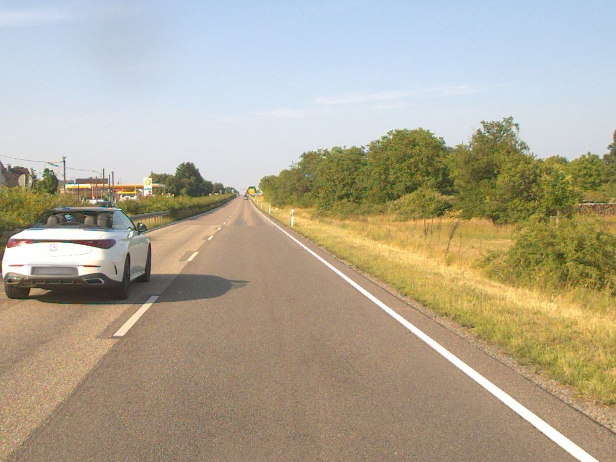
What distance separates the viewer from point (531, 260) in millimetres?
21389

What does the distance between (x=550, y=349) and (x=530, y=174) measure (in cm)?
4158

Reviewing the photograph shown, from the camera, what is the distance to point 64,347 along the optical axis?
845 centimetres

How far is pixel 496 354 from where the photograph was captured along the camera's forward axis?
883 centimetres

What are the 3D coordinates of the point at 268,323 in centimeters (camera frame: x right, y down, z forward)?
(-50, 110, 1023)

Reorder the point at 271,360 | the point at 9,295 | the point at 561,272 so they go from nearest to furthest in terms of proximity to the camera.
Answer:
the point at 271,360
the point at 9,295
the point at 561,272

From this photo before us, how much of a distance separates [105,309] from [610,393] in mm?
6934

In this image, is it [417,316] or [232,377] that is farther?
[417,316]

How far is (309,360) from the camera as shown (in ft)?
26.3

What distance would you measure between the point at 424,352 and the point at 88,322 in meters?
4.27

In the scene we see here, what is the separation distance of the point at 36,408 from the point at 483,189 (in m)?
50.6

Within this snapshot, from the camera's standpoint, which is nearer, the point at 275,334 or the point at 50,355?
the point at 50,355

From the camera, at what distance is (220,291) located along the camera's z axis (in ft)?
45.2

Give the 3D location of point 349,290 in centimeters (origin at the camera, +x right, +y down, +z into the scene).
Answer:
(73, 98, 1429)

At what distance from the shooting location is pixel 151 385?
6727mm

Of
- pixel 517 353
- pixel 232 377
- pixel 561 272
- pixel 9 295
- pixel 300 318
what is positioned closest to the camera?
pixel 232 377

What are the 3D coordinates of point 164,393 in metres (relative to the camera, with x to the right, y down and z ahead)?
(-1.15, 1.24, 6.56)

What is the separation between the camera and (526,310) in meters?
12.1

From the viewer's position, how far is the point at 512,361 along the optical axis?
8554 millimetres

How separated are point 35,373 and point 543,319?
274 inches

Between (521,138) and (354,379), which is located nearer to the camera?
(354,379)

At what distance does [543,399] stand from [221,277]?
10458 mm

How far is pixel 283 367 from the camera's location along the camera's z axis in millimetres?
7616
